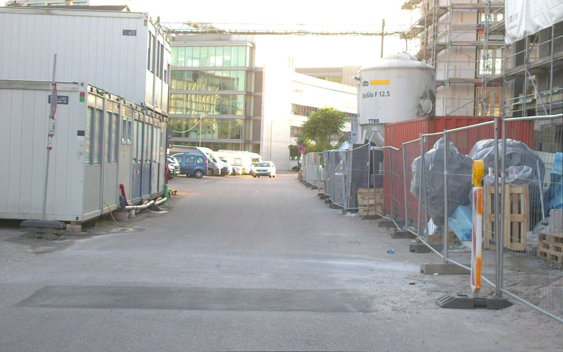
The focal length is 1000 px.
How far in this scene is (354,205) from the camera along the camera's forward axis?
31.5 meters

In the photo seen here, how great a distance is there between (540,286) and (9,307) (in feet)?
20.4

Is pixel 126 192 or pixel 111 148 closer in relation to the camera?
pixel 111 148

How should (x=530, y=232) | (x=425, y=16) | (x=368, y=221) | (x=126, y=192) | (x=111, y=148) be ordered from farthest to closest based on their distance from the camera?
(x=425, y=16) → (x=368, y=221) → (x=126, y=192) → (x=111, y=148) → (x=530, y=232)

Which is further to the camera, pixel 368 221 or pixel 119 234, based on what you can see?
pixel 368 221

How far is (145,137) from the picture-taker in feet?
93.7

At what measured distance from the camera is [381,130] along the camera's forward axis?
3246cm

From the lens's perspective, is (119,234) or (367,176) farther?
(367,176)

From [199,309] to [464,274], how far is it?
196 inches

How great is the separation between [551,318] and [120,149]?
16.2 meters

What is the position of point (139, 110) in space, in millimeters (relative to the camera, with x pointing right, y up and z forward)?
(-3782, 1669, 27110)

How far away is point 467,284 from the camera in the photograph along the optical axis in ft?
42.4

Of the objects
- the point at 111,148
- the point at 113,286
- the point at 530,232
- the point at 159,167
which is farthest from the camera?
the point at 159,167

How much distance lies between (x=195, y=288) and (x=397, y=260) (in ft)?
17.0

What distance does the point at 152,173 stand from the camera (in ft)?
99.3

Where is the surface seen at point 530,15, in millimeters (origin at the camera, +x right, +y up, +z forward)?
(8685, 5403, 34770)

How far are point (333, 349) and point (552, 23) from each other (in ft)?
84.9

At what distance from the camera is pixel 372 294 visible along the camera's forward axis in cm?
1185

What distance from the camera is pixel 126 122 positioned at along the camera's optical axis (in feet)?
81.5

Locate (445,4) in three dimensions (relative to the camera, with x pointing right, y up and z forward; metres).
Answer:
(8.97, 9.00, 54.32)

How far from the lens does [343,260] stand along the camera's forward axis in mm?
16412

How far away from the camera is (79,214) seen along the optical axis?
2027 centimetres

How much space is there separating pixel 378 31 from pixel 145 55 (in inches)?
453
